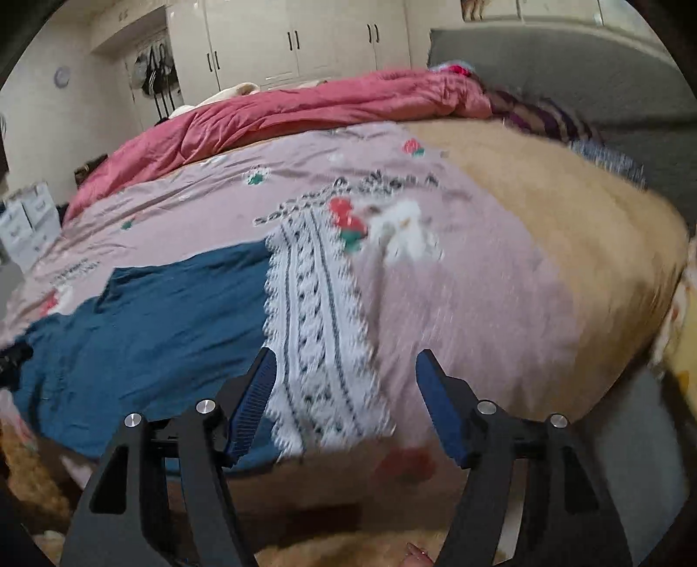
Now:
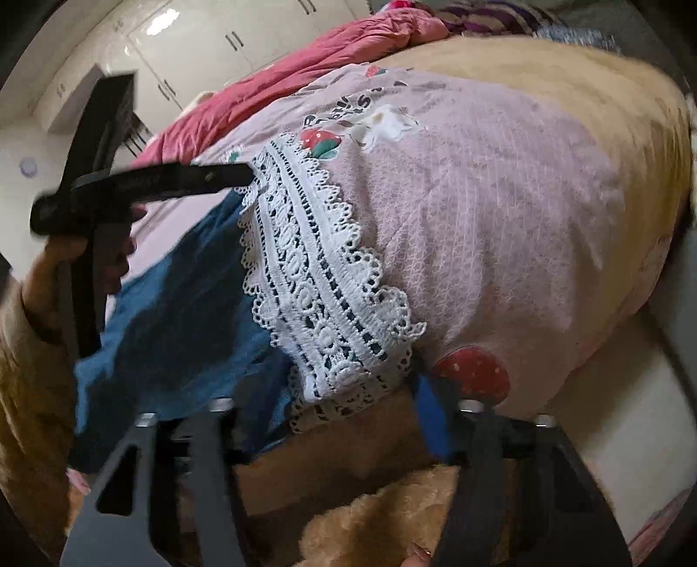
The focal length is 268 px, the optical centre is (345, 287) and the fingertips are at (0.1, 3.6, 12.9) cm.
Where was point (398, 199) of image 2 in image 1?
[399, 327]
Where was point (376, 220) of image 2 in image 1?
[378, 339]
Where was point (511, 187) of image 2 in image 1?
[486, 343]
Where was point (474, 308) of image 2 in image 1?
[428, 424]
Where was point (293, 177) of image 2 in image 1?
[325, 268]
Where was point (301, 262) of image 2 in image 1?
[318, 354]
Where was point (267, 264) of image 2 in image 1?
[287, 341]
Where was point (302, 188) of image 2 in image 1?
[332, 285]
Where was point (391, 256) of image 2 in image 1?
[383, 372]
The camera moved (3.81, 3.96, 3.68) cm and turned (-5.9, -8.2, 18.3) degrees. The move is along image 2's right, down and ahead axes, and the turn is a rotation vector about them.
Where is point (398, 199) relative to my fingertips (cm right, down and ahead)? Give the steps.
Match in image 1: (399, 327)
Lens distortion: small
Without the rotation = (399, 327) rotated by (5.9, 8.2, -18.3) degrees = (445, 275)
Shift in y = 275 - 199 = 76 px
Pixels from centre = 275 - 287 = -12 px
Depth = (focal length × move down - pixels from centre × move ahead) / shift = (268 × 3.96 - (-12) × 3.68) / 76 = (1061.28 - (-44.16)) / 76 = 1105.44 / 76 = 14.5 cm
Right of the camera ≈ 3.0 cm
Down from the camera ≈ -5.0 cm
From the fingertips = (right, down, depth) - fingertips = (3.0, -5.0, 14.5) - (0.1, 3.6, 12.9) = (2.9, -8.6, 1.6) cm
Between the fingers? no
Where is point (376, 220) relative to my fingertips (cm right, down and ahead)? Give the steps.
Match in image 1: (378, 339)
Lens distortion: small
Without the rotation = (378, 339) rotated by (5.9, 8.2, -18.3) degrees = (427, 293)
Shift in y = 293 - 220 = 73 px
Pixels from centre = 293 - 287 = 6 px
Depth = (focal length × move down - pixels from centre × move ahead) / shift = (268 × 3.96 - 6 × 3.68) / 73 = (1061.28 - 22.08) / 73 = 1039.2 / 73 = 14.2 cm
Right of the camera = (x - centre x) × depth / focal length = (376 - 345) × 14.2 / 268 = 1.6 cm
Down from the camera = (y - centre y) × depth / focal length = (220 - 287) × 14.2 / 268 = -3.5 cm
From the fingertips = (right, down, depth) - fingertips = (1.6, -3.5, 14.2) - (0.1, 3.6, 12.9) = (1.5, -7.1, 1.3) cm
Between the fingers? no
